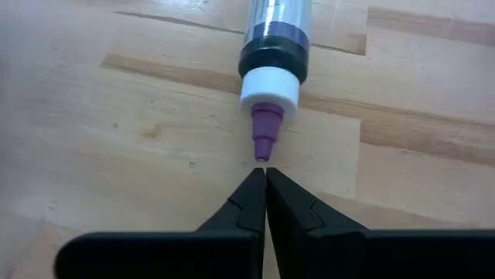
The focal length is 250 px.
Question: The gripper tips — how far from the purple-tipped bottle at pixel 275,63? Use cm. Number only.
Answer: 5.2

